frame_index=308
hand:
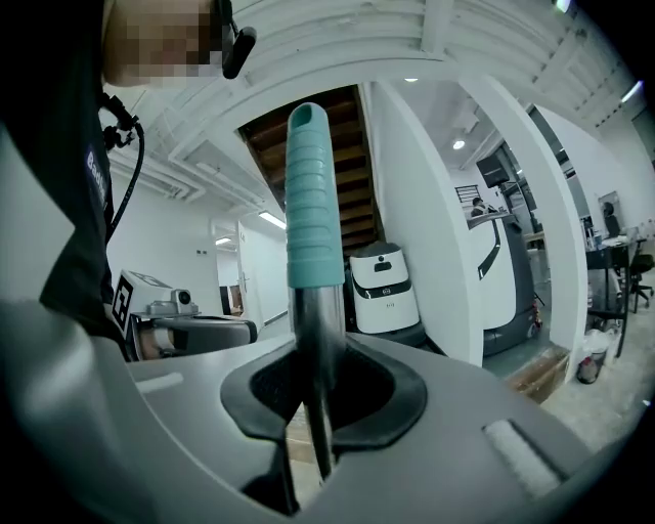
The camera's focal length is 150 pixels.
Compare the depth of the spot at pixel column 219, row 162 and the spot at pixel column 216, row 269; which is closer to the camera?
In the depth comparison of the spot at pixel column 219, row 162 and the spot at pixel column 216, row 269, the closer one is the spot at pixel column 219, row 162.
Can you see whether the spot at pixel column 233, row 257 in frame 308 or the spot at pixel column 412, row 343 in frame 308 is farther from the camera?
Checking the spot at pixel column 233, row 257 in frame 308 against the spot at pixel column 412, row 343 in frame 308, the farther from the camera turns out to be the spot at pixel column 233, row 257 in frame 308.
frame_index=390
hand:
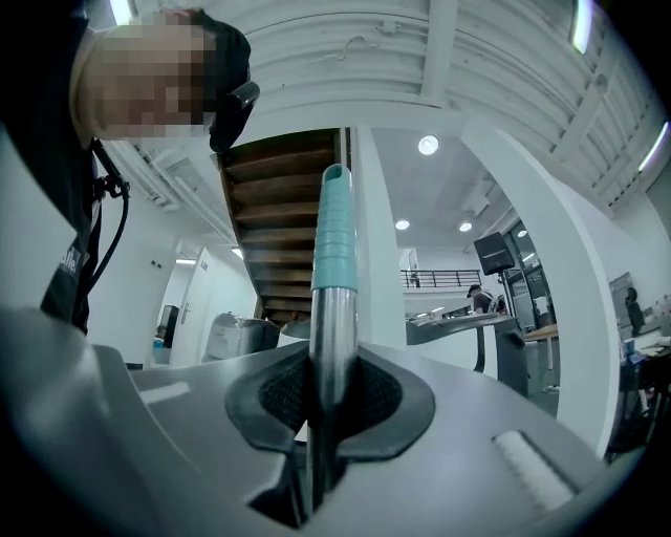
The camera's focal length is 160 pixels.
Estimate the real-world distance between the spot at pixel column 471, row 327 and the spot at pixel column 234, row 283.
The real-world distance between the spot at pixel column 471, row 327 and the spot at pixel column 234, row 283 is approximately 13.2 feet.
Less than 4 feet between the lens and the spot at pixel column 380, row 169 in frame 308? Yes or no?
no
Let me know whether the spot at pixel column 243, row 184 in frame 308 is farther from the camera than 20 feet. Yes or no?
no
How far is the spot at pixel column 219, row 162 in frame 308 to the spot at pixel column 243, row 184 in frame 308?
From the spot at pixel column 219, row 162 in frame 308 to the spot at pixel column 243, row 184 in frame 308 it is 1.8 feet.
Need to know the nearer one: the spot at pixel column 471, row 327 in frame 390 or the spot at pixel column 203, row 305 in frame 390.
Of the spot at pixel column 471, row 327 in frame 390 and the spot at pixel column 203, row 305 in frame 390, nearest the camera position is the spot at pixel column 471, row 327 in frame 390.
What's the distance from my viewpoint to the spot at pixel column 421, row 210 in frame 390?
The spot at pixel column 421, row 210 in frame 390 has a depth from the camera of 18.0 feet.
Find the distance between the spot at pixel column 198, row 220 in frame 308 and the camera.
Looking through the camera, the spot at pixel column 198, row 220 in frame 308 is about 6.4 feet away.
